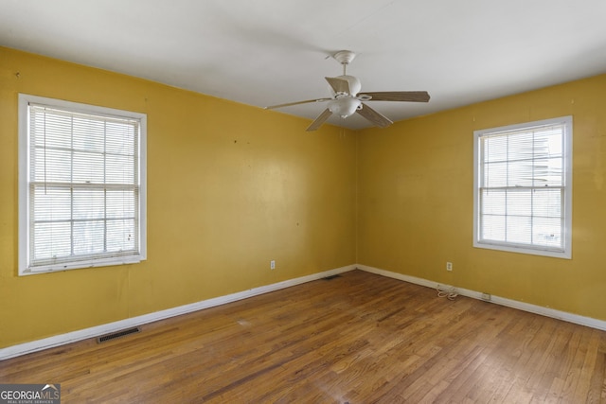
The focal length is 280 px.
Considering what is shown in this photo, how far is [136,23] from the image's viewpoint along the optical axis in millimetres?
2059

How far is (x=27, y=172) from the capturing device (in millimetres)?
2475

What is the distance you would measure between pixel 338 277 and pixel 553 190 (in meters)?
3.13

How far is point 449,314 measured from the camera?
330 centimetres

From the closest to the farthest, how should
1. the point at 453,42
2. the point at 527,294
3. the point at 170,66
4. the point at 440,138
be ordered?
the point at 453,42
the point at 170,66
the point at 527,294
the point at 440,138

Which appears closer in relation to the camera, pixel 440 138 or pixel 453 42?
pixel 453 42

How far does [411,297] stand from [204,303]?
9.09ft

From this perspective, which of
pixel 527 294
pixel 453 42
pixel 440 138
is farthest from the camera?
pixel 440 138

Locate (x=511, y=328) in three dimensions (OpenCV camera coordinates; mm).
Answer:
(2210, 1343, 2947)

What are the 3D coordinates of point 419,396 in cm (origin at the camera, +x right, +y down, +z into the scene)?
(82, 136, 194)

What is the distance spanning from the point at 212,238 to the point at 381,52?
282 cm

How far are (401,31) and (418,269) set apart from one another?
3528 millimetres

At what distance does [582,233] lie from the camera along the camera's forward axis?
3021 mm

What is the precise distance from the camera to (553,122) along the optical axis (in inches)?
125

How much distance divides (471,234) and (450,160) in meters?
1.10

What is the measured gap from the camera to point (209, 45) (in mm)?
2365

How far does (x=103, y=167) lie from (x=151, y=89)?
1000 millimetres

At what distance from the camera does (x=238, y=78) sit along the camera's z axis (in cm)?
300

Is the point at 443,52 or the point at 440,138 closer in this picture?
the point at 443,52

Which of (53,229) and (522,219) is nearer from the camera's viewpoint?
(53,229)

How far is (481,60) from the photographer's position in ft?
8.54

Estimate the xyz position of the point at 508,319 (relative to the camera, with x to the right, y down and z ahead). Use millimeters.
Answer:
(2344, 1337, 3170)

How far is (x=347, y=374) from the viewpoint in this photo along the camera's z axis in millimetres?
2188
